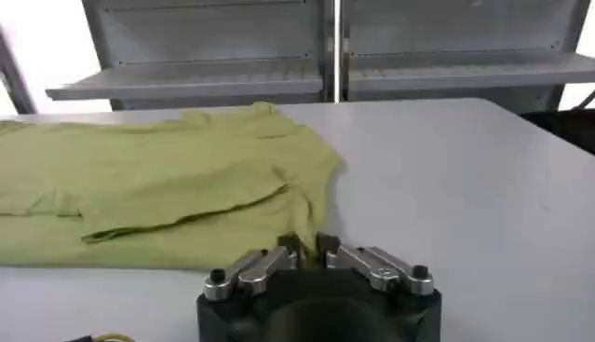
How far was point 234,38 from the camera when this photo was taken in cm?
125.2

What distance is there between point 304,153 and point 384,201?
0.119 meters

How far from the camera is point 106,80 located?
108.0 cm

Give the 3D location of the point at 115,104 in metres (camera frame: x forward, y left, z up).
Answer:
(1.334, 0.797, 0.289)

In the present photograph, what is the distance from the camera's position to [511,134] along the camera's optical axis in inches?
15.07

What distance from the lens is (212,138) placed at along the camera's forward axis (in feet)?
1.337

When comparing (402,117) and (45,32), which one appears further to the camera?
(45,32)

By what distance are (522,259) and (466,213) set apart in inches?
2.11

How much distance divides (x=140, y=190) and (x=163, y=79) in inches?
35.38

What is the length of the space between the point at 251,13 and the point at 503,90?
3.635 ft

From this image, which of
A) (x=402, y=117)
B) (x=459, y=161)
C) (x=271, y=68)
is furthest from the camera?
(x=271, y=68)

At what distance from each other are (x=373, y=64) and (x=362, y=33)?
21.8 centimetres

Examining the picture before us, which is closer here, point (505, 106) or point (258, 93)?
point (258, 93)

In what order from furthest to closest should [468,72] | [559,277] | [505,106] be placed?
1. [505,106]
2. [468,72]
3. [559,277]

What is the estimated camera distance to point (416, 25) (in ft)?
4.039

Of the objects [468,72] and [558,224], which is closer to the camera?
[558,224]

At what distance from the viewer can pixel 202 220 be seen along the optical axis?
0.854ft

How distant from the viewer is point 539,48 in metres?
1.263

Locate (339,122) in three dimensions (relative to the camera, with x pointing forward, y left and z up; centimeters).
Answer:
(44.5, -6.1, 7.0)

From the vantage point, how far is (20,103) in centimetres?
91.8

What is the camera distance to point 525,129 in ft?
1.286

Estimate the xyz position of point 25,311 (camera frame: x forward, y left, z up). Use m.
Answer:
(0.190, 0.172, -0.089)

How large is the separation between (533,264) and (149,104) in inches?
56.02
